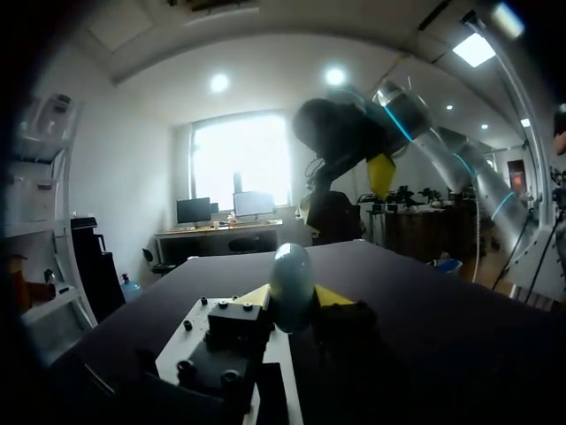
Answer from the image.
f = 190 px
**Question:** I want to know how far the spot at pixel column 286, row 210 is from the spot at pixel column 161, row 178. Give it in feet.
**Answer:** About 6.3 ft apart.

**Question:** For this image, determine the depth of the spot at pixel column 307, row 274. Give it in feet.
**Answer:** The spot at pixel column 307, row 274 sits about 0.3 ft away.

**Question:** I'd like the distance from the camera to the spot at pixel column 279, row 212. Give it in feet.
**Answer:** Roughly 8.4 ft from the viewpoint.

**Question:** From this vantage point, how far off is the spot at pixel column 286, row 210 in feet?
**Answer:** That's 8.4 ft.

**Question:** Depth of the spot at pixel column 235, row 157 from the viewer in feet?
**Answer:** I'd say 8.6 ft.

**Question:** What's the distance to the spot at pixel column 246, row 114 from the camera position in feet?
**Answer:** Looks like 8.4 ft.

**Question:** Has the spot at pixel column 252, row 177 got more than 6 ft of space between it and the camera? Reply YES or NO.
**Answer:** YES

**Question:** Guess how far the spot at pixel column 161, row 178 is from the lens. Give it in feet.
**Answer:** 7.2 ft.

